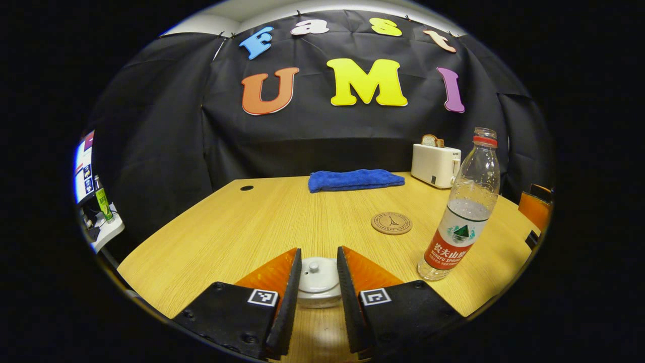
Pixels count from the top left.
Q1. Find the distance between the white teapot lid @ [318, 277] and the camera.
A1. The white teapot lid @ [318, 277] is at a depth of 4in.

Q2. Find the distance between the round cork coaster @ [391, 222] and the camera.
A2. The round cork coaster @ [391, 222] is at a depth of 12in.

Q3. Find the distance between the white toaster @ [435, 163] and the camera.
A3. The white toaster @ [435, 163] is at a depth of 17in.

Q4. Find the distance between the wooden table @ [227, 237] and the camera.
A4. The wooden table @ [227, 237] is at a depth of 10in.

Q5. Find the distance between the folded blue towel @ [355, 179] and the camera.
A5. The folded blue towel @ [355, 179] is at a depth of 21in.

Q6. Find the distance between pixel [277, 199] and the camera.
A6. Pixel [277, 199] is at a depth of 18in.

